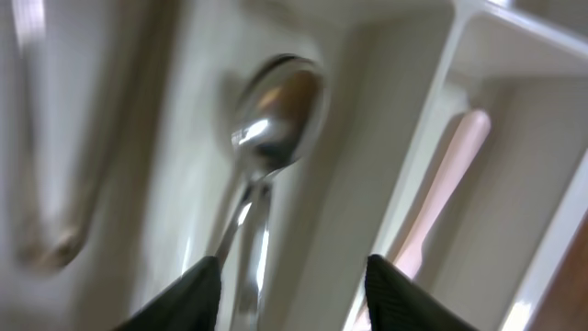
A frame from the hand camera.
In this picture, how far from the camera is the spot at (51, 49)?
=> about 13.1 centimeters
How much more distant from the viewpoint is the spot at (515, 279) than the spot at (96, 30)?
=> about 4.0 centimeters
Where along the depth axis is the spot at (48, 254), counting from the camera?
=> about 15.3 centimeters
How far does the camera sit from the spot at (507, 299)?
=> about 17.5 centimeters
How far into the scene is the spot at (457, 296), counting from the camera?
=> about 20.1 centimeters
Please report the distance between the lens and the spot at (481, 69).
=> about 17.1 centimeters
